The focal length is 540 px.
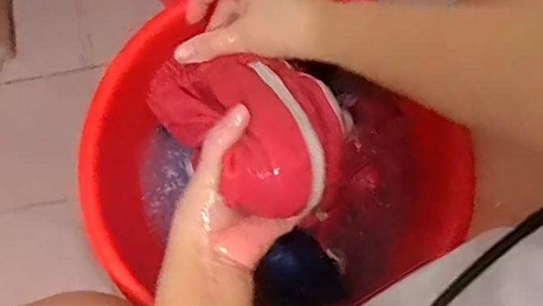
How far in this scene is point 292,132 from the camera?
0.351 m

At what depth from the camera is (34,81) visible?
851mm

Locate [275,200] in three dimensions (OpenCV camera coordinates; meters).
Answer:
(0.003, 0.032, 0.360)

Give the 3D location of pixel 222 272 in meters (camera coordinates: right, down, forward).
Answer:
(-0.033, 0.080, 0.358)

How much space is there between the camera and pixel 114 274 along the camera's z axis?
0.455 m

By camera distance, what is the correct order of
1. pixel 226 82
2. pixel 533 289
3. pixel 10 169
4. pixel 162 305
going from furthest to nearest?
1. pixel 10 169
2. pixel 226 82
3. pixel 162 305
4. pixel 533 289

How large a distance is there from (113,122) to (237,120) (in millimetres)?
177

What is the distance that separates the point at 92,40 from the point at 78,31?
2.7 cm

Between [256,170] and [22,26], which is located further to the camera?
[22,26]

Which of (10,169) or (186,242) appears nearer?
(186,242)

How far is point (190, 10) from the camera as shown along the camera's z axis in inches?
17.61

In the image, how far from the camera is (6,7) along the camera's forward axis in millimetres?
825

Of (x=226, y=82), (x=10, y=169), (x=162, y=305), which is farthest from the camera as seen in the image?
(x=10, y=169)

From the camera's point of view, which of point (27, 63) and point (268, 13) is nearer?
point (268, 13)

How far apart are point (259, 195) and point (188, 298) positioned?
8.0 cm

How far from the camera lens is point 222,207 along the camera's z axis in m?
0.369

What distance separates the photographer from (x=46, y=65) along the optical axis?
85.4 cm

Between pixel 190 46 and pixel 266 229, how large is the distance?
154mm

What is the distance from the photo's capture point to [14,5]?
84.1 centimetres

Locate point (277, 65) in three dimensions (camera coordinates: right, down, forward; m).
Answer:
(0.005, -0.067, 0.409)

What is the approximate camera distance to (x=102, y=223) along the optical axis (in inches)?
18.31

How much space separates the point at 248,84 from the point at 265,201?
8.6cm

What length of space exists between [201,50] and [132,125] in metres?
0.120
